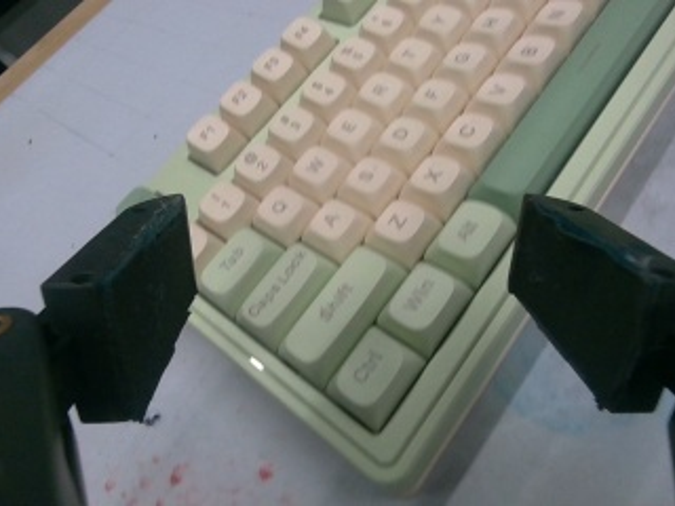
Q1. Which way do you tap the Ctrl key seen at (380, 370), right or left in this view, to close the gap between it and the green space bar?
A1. right

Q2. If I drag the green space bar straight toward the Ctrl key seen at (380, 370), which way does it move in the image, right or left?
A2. left

